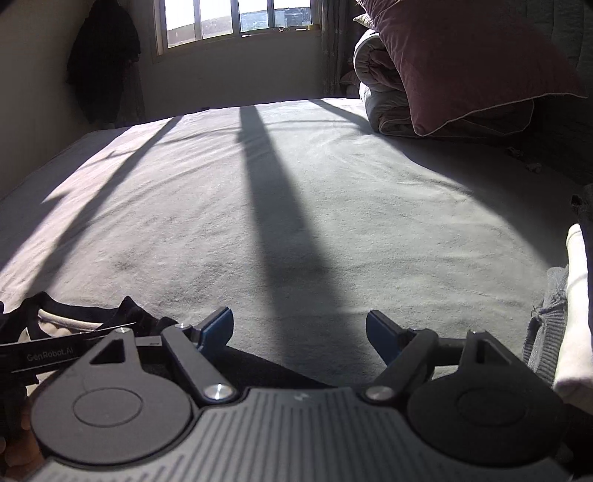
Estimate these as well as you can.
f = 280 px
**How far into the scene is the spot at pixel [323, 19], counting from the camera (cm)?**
147.7 cm.

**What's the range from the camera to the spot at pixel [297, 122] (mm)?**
717 mm.

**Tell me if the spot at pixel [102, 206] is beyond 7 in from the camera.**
Yes.

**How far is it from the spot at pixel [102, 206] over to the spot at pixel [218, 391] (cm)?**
48.4 cm.

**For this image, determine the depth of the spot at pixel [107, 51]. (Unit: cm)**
131.0 cm.

